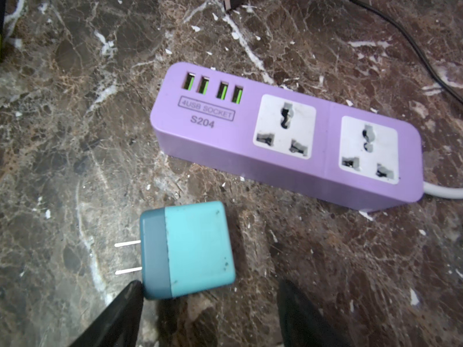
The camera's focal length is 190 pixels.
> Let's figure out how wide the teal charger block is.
roughly 4 cm
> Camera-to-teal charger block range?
roughly 10 cm
